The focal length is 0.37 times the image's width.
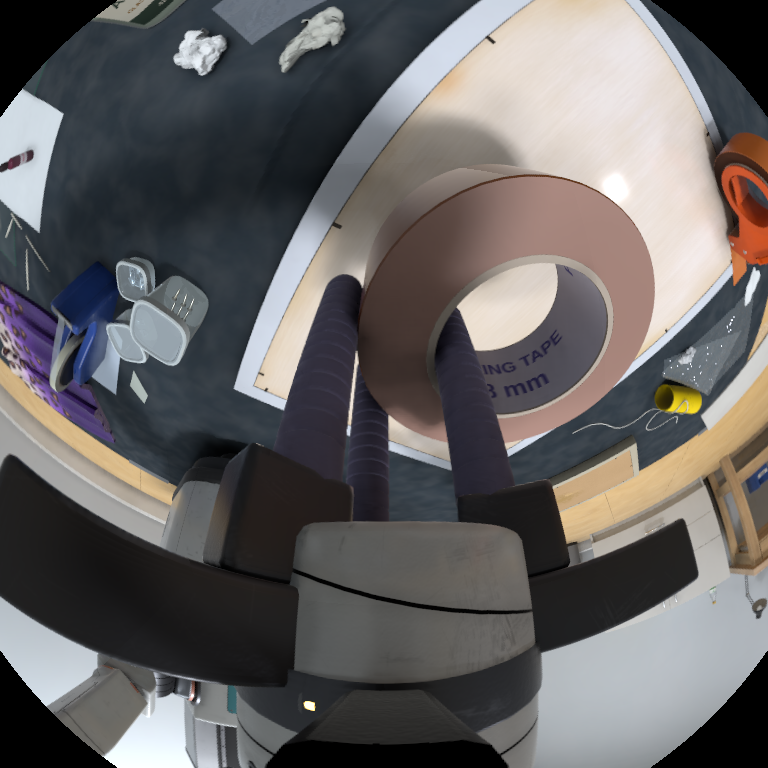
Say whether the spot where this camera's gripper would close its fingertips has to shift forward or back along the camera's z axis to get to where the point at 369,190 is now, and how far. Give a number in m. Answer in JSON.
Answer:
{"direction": "forward", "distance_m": 0.034}

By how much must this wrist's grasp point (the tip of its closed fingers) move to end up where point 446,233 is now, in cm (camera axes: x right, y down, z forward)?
(1.6, -1.0, -6.9)

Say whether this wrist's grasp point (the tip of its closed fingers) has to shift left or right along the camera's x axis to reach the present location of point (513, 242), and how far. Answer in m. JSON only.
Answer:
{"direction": "right", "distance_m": 0.036}

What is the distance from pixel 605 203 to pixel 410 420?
0.385 feet

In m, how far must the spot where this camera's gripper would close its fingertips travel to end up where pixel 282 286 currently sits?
0.140

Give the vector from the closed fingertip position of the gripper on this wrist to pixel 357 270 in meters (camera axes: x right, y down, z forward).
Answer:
(-0.024, -0.062, 0.083)

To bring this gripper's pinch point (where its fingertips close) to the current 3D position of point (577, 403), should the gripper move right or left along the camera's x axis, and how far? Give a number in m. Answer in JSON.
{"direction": "right", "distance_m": 0.098}

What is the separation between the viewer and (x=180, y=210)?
0.181m

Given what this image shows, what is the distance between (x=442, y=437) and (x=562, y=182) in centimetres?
12.2

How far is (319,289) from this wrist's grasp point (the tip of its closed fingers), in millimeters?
123

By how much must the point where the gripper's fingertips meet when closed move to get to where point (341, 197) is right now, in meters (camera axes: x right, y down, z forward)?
(-0.033, -0.105, 0.037)

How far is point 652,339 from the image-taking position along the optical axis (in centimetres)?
24.9

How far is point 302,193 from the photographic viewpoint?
187 mm

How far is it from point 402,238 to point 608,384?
4.83 inches

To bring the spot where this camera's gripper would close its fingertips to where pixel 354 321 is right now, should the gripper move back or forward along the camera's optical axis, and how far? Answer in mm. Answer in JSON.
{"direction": "back", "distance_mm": 43}

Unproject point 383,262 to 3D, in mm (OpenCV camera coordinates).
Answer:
(0, -35, 76)

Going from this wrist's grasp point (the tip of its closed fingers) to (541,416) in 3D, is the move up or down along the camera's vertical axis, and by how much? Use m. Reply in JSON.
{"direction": "down", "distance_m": 0.048}

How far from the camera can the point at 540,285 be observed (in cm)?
22.0

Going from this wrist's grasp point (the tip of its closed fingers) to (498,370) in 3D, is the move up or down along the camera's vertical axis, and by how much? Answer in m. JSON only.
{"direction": "down", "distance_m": 0.024}

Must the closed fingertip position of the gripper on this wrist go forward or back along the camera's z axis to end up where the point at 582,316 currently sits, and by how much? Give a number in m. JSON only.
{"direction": "back", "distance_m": 0.031}
